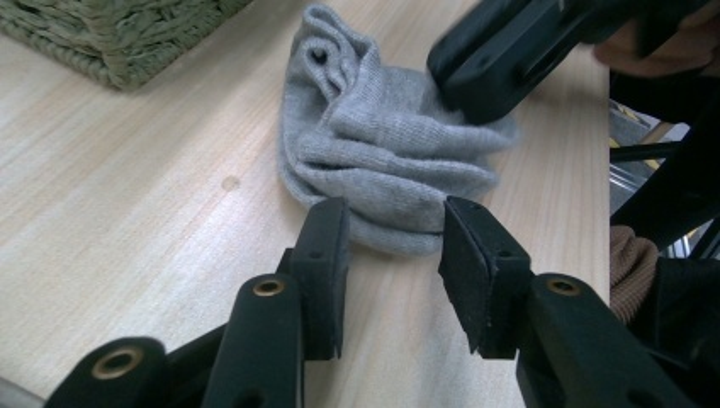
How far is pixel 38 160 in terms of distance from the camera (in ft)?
0.375

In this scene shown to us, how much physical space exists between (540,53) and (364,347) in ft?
0.335

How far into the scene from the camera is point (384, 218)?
10.0 centimetres

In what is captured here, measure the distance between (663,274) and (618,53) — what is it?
0.148 m

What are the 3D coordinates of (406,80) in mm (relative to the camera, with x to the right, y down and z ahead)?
(17, -43, 130)

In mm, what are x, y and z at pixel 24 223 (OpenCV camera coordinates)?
(-96, 6, 105)

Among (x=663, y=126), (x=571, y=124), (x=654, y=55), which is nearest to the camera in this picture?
(x=654, y=55)

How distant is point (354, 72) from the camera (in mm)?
116

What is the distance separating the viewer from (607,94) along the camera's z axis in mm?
226

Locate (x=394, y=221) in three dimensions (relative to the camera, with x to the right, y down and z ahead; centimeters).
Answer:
(1.0, 0.5, 10.1)

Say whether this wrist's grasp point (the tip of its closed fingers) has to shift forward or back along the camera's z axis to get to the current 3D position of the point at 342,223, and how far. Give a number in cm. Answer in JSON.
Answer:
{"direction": "back", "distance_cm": 2.6}

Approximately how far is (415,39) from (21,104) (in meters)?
0.173

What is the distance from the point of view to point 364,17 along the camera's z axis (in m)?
0.198

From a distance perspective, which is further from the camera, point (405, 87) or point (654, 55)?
point (654, 55)

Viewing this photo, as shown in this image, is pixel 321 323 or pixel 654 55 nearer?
pixel 321 323

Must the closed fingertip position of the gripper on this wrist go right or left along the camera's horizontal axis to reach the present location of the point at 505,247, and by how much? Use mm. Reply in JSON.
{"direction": "right", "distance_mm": 17}

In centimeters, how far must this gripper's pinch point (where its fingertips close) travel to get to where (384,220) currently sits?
1.2

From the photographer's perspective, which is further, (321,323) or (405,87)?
(405,87)

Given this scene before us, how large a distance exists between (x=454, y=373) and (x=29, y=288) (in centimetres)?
12.3

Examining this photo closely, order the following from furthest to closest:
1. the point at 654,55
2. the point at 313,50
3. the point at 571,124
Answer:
the point at 571,124 > the point at 654,55 > the point at 313,50

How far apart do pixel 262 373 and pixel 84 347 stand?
7.6 centimetres

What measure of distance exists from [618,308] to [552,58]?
18.6 centimetres

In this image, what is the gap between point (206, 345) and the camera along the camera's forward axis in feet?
0.201

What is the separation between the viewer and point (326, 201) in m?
0.093

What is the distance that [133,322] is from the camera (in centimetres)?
9.9

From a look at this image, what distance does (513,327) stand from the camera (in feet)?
0.227

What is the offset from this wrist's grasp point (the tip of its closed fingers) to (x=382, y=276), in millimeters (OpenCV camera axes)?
(-3, 18, 13)
